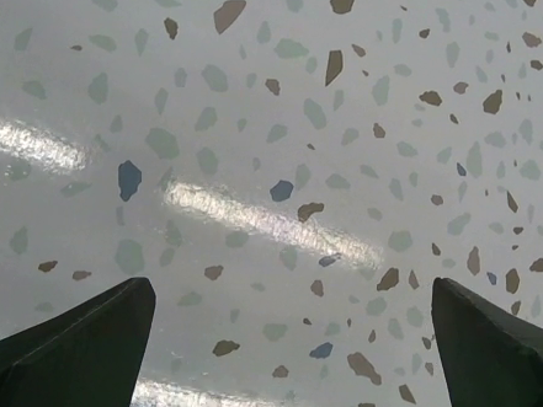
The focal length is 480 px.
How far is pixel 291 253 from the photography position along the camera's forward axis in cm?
29.7

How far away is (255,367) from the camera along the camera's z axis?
28.6 centimetres

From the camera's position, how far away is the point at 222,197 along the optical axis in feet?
0.939

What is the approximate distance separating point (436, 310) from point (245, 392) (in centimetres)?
17.7

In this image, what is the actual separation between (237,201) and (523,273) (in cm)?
23.3

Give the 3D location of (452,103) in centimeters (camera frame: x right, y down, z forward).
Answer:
(13.3, -7.4, 34.3)

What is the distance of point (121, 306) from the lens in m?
0.126

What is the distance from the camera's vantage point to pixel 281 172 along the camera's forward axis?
29.9 centimetres

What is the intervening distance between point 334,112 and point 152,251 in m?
0.143

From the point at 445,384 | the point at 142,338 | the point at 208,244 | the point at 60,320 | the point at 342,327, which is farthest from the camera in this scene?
the point at 445,384

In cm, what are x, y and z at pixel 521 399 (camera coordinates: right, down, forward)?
(4.5, 3.5, 8.2)

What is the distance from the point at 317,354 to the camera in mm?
298

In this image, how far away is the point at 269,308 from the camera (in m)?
0.291

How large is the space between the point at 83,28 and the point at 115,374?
0.211 metres

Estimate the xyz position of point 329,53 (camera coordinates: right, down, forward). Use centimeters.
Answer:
(3.8, -9.9, 31.4)

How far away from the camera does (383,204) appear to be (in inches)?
12.58

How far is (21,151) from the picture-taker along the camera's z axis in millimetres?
256

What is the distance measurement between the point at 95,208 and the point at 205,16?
129mm

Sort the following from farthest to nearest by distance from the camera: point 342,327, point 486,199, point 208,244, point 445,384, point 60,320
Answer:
point 486,199
point 445,384
point 342,327
point 208,244
point 60,320

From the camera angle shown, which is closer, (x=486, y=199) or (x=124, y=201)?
(x=124, y=201)

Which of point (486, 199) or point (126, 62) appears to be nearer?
point (126, 62)

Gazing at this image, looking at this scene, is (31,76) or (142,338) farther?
(31,76)

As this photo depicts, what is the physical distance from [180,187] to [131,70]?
7.0cm
